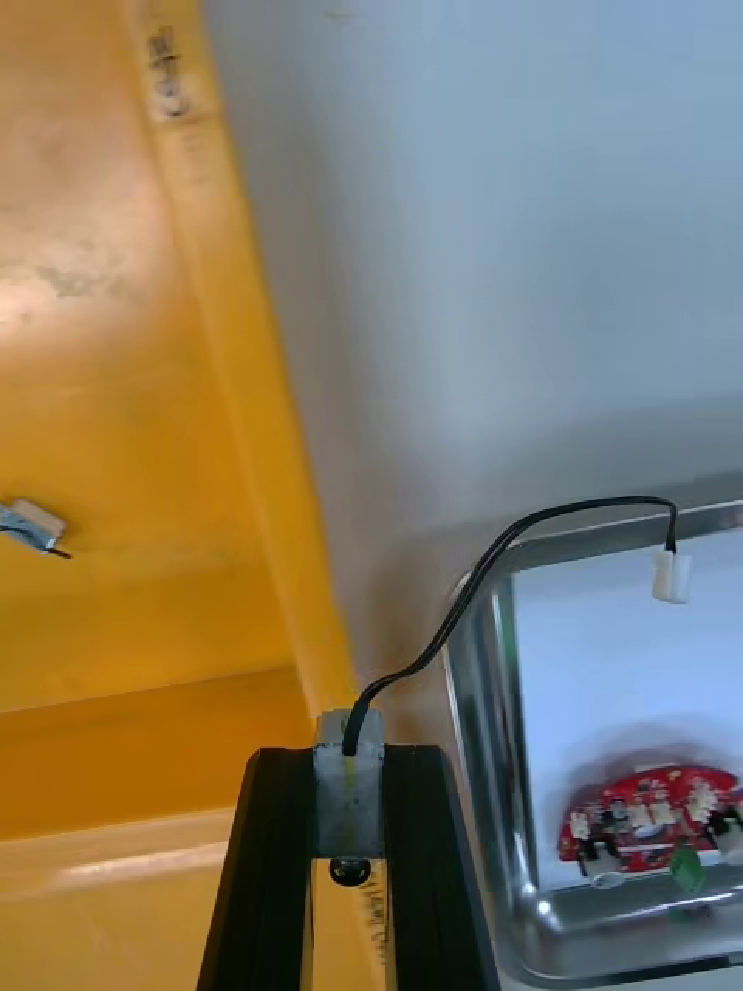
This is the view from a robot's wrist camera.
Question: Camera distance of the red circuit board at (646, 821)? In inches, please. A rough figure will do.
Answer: About 11 in

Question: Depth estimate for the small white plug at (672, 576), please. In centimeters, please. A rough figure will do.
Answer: About 25 cm

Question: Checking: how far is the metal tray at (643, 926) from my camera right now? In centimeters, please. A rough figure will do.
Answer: About 31 cm

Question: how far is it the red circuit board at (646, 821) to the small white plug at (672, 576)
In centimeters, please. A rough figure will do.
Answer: About 12 cm

